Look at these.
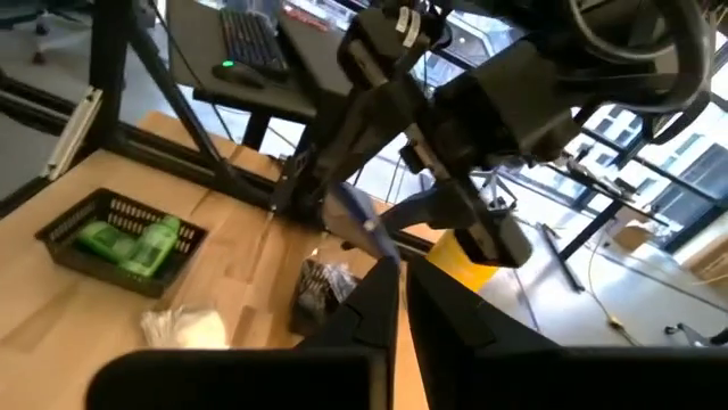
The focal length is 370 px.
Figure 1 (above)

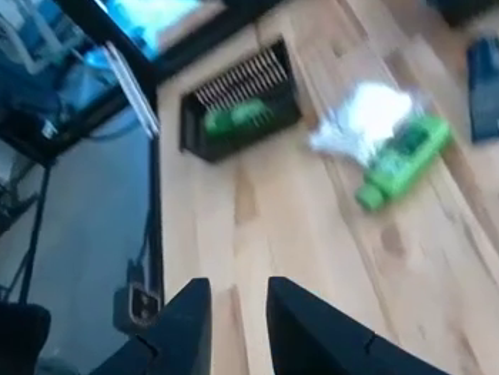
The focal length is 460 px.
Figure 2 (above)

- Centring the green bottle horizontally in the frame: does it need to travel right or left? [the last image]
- left
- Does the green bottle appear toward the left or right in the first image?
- left
